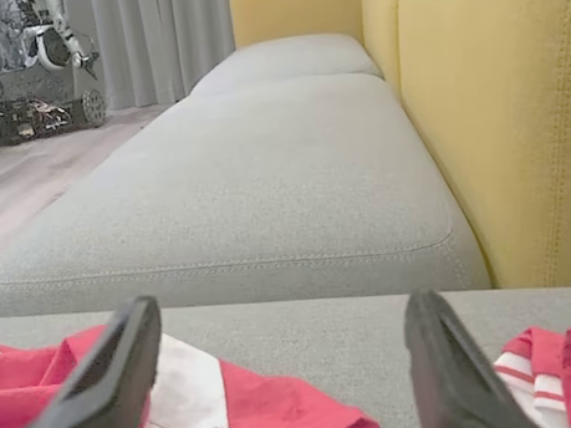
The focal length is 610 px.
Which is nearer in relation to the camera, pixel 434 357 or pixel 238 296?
pixel 434 357

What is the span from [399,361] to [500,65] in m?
0.364

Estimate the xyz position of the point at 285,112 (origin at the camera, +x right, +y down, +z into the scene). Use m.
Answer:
(0.000, -0.175, 1.089)

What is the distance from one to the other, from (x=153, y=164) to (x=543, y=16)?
1.757ft

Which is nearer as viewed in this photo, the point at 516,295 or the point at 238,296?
the point at 516,295

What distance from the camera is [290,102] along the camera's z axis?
46.76 inches

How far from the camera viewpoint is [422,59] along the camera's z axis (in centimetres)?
110.5

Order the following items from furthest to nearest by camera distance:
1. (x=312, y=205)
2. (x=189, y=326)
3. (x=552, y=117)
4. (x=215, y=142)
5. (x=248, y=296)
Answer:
(x=215, y=142), (x=312, y=205), (x=248, y=296), (x=552, y=117), (x=189, y=326)

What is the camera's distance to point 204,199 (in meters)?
0.707

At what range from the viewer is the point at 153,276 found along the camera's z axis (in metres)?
0.615

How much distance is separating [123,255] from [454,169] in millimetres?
443

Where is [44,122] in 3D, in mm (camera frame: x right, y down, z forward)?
(-1283, -482, 3288)

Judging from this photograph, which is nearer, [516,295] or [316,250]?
[516,295]

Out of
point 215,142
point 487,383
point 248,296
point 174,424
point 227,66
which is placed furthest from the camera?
point 227,66

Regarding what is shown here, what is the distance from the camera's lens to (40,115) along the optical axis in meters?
3.269

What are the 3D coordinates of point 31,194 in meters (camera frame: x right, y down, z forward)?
(-0.928, -0.068, 2.239)

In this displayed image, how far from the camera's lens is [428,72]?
104.3 centimetres

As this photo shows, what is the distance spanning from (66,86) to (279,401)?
3446mm

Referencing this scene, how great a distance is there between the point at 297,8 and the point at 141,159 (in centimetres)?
209.0

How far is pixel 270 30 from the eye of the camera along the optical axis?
2.888m

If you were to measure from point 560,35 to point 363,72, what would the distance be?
1.249m

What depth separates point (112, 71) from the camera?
382.6 centimetres

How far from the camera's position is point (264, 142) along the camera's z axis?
2.955 feet
